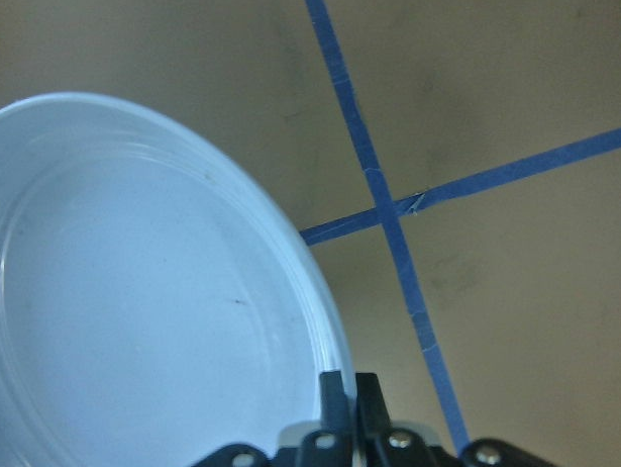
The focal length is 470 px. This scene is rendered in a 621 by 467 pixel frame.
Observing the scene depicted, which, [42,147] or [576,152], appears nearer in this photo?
[42,147]

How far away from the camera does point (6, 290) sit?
0.21m

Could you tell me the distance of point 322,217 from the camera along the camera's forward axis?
0.890 feet

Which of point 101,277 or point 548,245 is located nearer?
point 101,277

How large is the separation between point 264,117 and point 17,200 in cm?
13.1

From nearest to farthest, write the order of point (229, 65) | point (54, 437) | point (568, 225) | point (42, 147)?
point (42, 147) → point (54, 437) → point (568, 225) → point (229, 65)

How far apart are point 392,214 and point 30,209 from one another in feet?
0.58

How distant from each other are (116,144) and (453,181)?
170 mm

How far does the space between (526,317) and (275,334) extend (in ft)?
0.49

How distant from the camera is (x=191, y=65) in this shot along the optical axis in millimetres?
272

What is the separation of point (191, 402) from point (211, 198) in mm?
90

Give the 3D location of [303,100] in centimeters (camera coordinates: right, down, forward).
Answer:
(-0.4, -7.5, 26.4)

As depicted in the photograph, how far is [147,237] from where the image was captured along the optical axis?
0.20m

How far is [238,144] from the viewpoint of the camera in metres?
0.27

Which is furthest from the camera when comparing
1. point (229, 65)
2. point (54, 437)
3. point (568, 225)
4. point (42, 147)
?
point (229, 65)

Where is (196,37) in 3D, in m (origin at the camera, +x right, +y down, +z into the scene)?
(-0.065, -0.112, 0.269)

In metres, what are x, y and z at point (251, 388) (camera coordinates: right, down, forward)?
(-0.025, 0.065, 0.198)

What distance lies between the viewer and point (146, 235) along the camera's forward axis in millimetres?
201

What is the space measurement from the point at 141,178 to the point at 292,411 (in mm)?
114

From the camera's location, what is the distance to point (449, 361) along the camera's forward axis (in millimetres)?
269

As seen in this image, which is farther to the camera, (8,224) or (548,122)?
(548,122)

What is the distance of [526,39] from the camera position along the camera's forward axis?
24.0cm

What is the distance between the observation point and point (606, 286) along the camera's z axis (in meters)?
0.25
